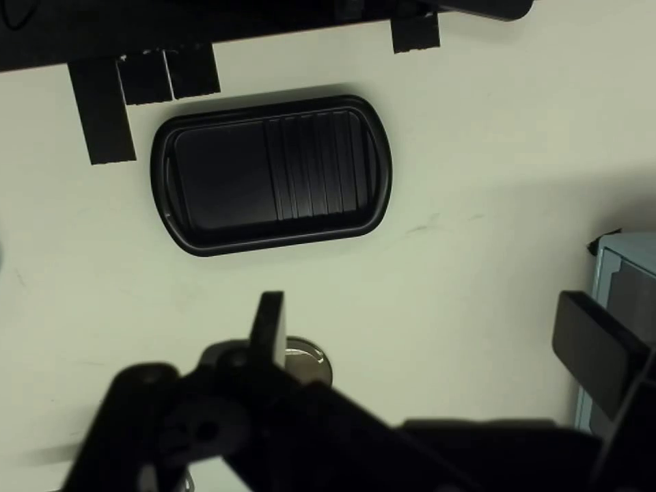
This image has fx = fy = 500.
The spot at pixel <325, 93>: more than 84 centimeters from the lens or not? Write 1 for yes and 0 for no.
0
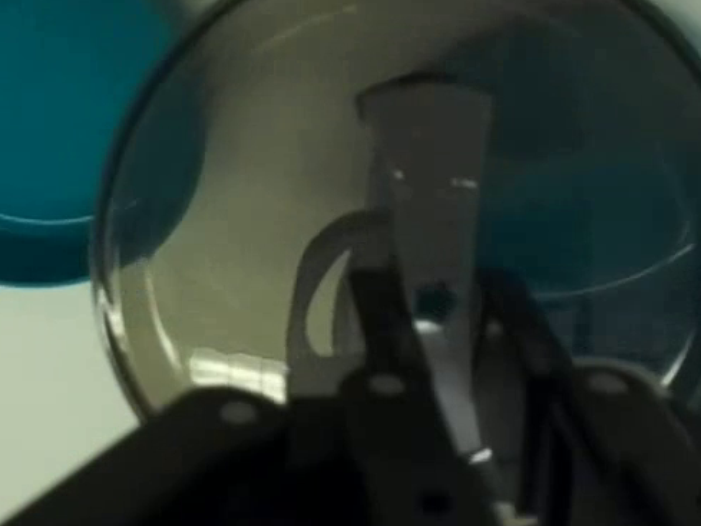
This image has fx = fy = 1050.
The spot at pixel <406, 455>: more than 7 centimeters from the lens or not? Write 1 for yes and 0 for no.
1
